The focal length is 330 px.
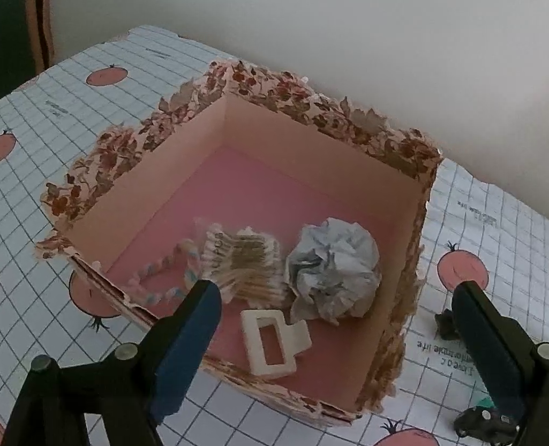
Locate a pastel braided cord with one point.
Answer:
[158,272]

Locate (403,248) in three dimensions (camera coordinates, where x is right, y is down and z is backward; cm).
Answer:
(10.2, 2.2, -24.9)

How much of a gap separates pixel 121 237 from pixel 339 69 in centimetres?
43.4

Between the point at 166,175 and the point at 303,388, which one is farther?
the point at 166,175

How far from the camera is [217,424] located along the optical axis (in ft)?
0.703

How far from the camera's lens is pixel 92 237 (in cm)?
23.6

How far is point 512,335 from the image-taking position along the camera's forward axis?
0.069 meters

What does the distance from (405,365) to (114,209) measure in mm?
279

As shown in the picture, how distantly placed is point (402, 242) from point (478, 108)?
0.319 metres

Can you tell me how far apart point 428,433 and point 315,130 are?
0.991 feet

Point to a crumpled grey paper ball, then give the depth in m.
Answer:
(332, 265), 0.239 m

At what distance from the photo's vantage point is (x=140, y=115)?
0.401 metres

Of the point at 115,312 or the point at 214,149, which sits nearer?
the point at 115,312

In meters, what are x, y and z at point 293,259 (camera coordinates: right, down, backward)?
(0.015, 0.029, -0.255)

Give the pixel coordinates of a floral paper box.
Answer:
(404, 149)

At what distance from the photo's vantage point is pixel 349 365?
0.794 ft

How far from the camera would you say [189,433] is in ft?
0.678

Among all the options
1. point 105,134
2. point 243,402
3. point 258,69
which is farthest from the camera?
point 258,69

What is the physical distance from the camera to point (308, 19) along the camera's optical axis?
473 millimetres

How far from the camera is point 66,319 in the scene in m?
0.240
